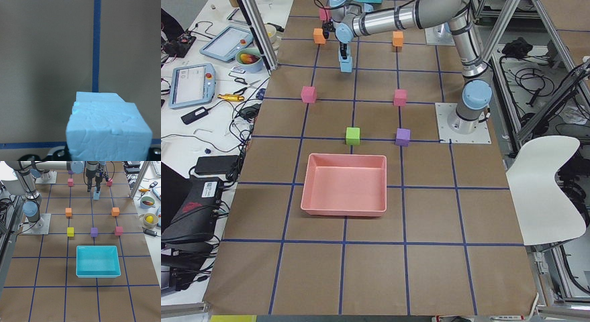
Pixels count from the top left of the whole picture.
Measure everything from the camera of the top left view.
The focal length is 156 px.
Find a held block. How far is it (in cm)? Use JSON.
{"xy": [109, 130], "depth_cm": 11.3}
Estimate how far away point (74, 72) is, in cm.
23.0
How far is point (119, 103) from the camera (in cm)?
15.4
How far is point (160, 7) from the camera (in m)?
0.224
